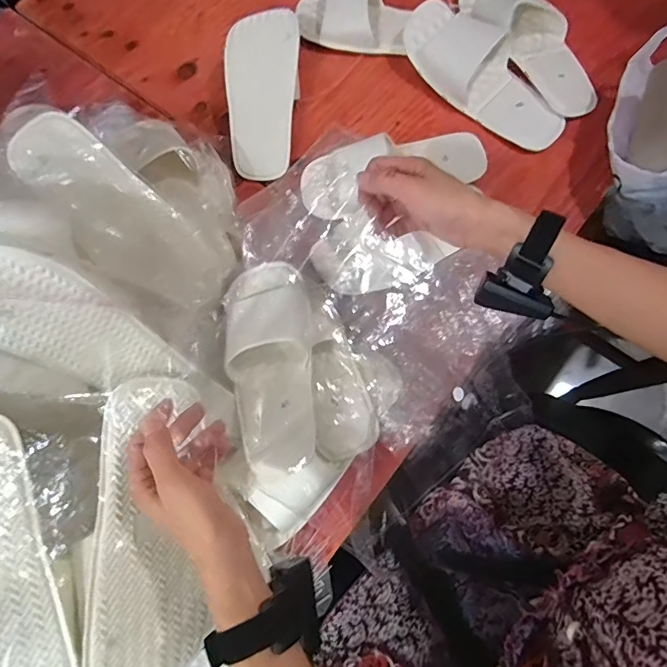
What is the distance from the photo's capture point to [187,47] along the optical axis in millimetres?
764

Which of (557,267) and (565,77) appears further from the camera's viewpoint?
(565,77)

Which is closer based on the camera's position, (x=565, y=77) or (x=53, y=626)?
(x=53, y=626)

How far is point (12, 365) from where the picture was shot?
405 mm

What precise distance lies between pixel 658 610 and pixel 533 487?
0.279m

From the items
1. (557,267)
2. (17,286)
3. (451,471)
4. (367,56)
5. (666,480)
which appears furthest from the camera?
(367,56)

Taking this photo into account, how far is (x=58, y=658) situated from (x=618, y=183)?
78.1 cm

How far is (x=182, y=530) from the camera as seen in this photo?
12.95 inches

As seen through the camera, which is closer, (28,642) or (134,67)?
(28,642)

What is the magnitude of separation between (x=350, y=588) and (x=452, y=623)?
154 mm

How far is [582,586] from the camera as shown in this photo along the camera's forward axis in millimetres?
308

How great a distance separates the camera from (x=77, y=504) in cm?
40.4

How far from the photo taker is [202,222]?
1.947 feet

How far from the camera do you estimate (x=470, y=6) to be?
747 millimetres

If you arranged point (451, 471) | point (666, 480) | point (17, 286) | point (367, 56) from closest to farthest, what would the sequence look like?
point (17, 286), point (451, 471), point (666, 480), point (367, 56)

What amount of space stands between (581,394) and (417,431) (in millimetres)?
668

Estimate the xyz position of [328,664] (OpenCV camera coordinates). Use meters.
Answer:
(-0.005, 0.362, 0.506)

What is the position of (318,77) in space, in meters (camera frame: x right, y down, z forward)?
(-0.021, -0.384, 0.731)

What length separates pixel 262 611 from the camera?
32.8cm

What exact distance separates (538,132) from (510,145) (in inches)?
1.67

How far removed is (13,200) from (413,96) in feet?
1.774

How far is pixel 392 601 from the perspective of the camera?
50.0 cm

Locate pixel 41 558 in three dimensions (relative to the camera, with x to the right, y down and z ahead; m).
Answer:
(-0.224, 0.174, 0.374)
